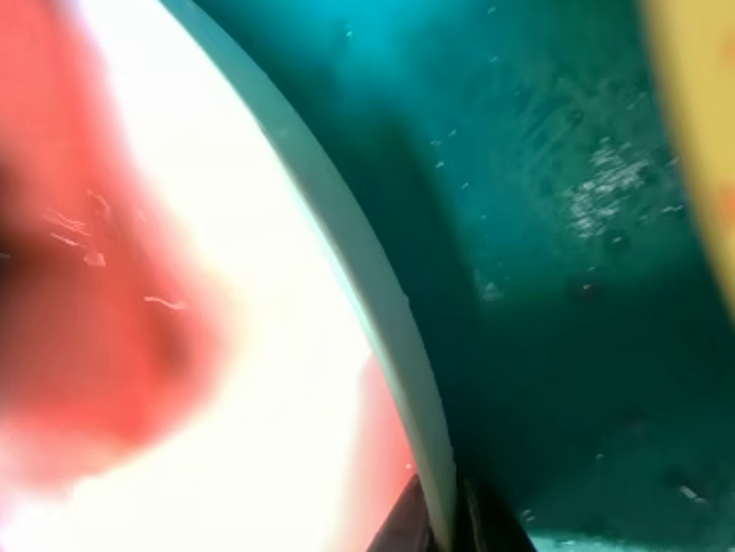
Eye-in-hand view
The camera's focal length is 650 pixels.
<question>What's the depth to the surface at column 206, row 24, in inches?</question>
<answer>About 3.6 inches.</answer>
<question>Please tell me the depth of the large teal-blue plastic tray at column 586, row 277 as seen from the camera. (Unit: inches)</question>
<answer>The large teal-blue plastic tray at column 586, row 277 sits about 3.1 inches away.</answer>
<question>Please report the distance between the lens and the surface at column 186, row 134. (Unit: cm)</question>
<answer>It's 9.5 centimeters away.</answer>
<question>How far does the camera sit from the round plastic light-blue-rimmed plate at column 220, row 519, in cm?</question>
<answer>That's 12.0 centimeters.</answer>
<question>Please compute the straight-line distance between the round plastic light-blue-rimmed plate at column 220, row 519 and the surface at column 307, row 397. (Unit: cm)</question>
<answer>It's about 3.5 centimeters.</answer>
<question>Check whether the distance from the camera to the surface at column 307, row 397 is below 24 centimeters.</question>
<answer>Yes.</answer>
